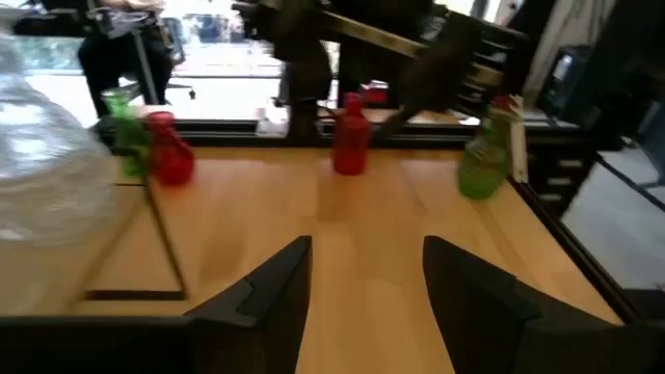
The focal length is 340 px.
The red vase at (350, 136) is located 16.7 in from the end effector's fingertips.
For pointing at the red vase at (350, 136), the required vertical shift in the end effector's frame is down.
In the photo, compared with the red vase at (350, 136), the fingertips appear lower.
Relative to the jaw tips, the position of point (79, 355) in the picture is lower.
